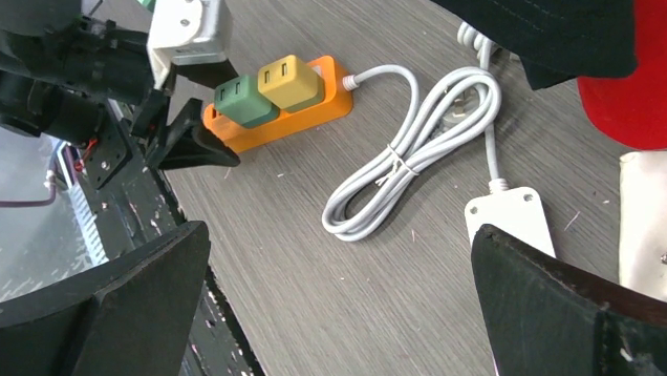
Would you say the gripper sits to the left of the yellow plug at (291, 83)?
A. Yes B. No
B
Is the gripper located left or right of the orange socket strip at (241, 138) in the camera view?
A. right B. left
A
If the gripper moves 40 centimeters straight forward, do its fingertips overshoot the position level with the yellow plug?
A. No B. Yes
B
